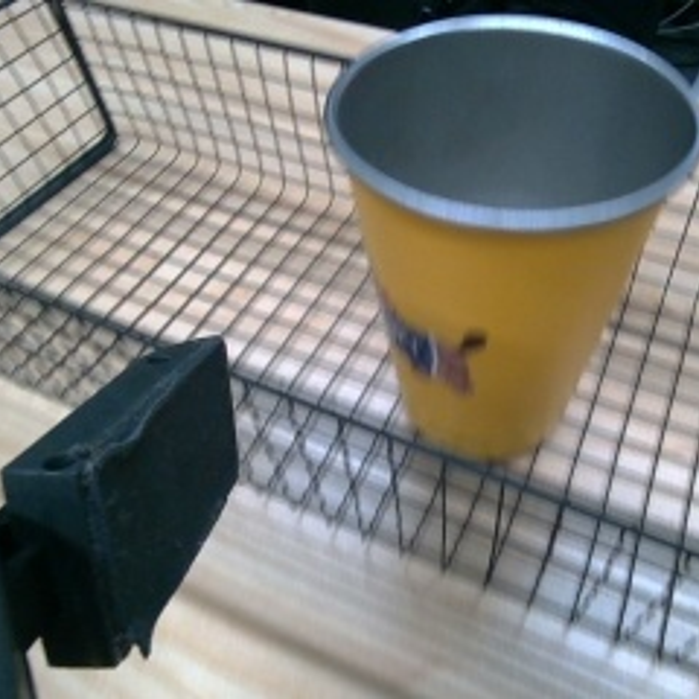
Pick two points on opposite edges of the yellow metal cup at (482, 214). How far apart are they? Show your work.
Physical span: about 7.9 cm
Edge pixels: (328, 131), (625, 292)
Apparent span = sqrt((625 - 328)^2 + (292 - 131)^2) = 338 px
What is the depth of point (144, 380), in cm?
7.4
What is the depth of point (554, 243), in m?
0.126
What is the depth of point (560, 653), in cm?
17.9
